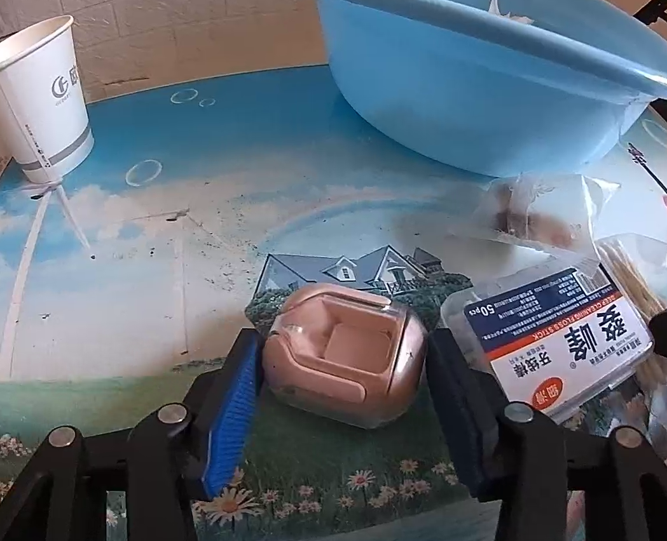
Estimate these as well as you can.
the pink case near [344, 363] or pixel [507, 407] in front = pixel [507, 407]
range to the paper cup near [35, 100] (cm) = 14.5
the floss stick box near [557, 341] z-depth (cm) = 11.2
the paper cup near [35, 100] to the pink case near [344, 363] dist (cm) = 19.7
